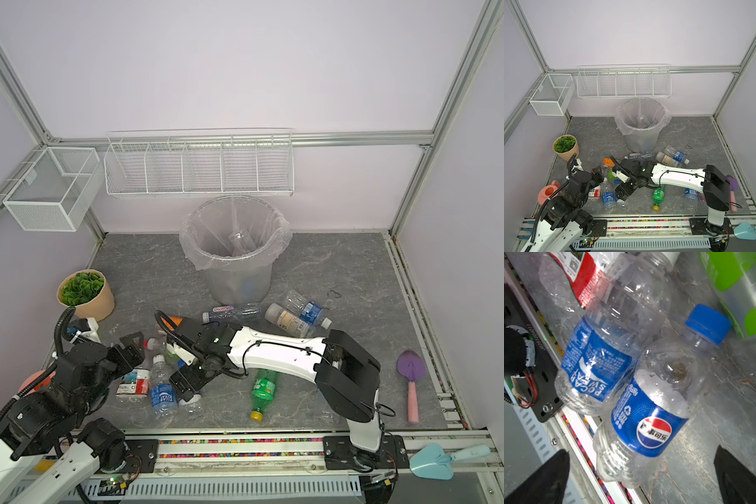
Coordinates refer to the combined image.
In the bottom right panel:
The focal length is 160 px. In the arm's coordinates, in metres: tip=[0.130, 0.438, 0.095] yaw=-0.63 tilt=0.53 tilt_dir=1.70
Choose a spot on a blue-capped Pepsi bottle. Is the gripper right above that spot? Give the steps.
Blue-capped Pepsi bottle: pixel (648, 421)
Where the gripper would land: (654, 433)
Offset right in the image: about -0.004 m
Offset up in the image: about 0.008 m
Image right, in the arm's axes = (cos(yaw), sin(yaw)) = (cos(-0.63), sin(-0.63)) = (0.808, -0.589)
Image up, in the arm's axes = (-sin(yaw), cos(yaw)) = (0.589, 0.808)
Move = offset right * image right + offset up * image up = -0.004 * (0.808, -0.589) + 0.008 * (0.589, 0.808) = (0.001, 0.009) m
Goal = tip + move = (0.130, 0.438) + (0.001, 0.009) = (0.131, 0.447) m
Distance to move = sqrt(0.001^2 + 0.009^2) = 0.009 m
Lined up (within 0.02 m)? 0.009 < 0.02, so yes
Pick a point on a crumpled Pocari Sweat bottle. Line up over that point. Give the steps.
Crumpled Pocari Sweat bottle: pixel (598, 366)
Where the gripper would land: (654, 433)
Offset right in the image: about -0.046 m
Offset up in the image: about 0.046 m
Image right, in the arm's axes = (cos(yaw), sin(yaw)) = (cos(-0.63), sin(-0.63)) = (0.808, -0.589)
Image up, in the arm's axes = (-sin(yaw), cos(yaw)) = (0.589, 0.808)
Move = offset right * image right + offset up * image up = -0.046 * (0.808, -0.589) + 0.046 * (0.589, 0.808) = (-0.010, 0.064) m
Goal = tip + move = (0.130, 0.438) + (-0.010, 0.064) = (0.120, 0.502) m
Distance to move = sqrt((-0.010)^2 + 0.064^2) = 0.065 m
Already lined up (within 0.02 m)? 0.065 >= 0.02, so no
